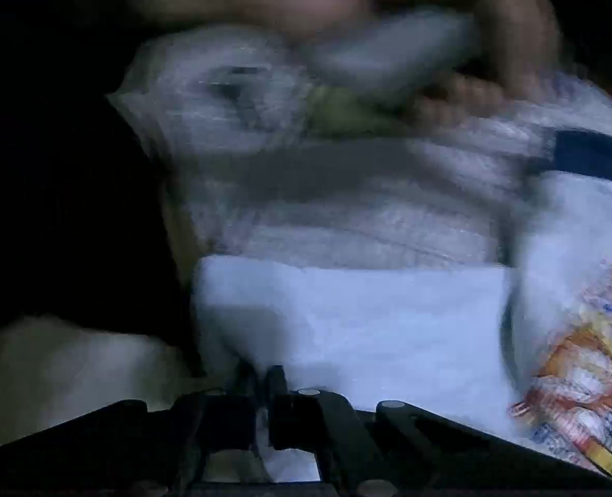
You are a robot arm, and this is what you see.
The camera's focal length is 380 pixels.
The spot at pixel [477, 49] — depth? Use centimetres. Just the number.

12.3

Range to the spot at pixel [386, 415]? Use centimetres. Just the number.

8.2

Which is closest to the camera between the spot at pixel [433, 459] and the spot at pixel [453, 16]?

spot at pixel [433, 459]

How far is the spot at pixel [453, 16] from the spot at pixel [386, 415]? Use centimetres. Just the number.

13.5

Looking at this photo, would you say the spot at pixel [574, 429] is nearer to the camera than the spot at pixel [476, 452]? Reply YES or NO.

NO

